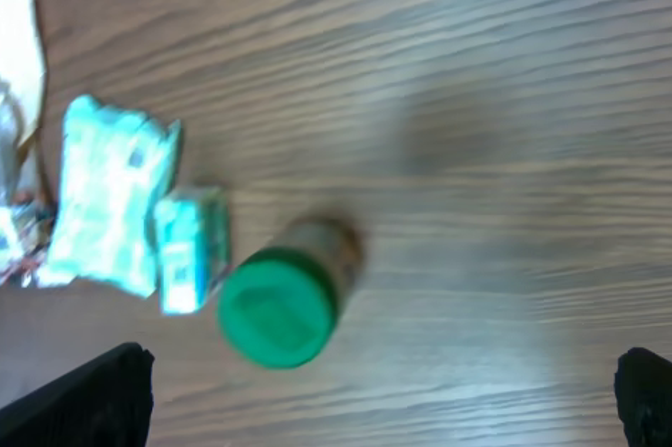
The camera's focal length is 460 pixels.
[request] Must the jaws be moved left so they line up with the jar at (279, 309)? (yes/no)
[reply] Yes
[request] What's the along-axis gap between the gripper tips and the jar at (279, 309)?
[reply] Approx. 13.2 centimeters.
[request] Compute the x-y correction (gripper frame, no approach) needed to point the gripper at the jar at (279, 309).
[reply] Left 6.4 centimeters; down 8.8 centimeters.
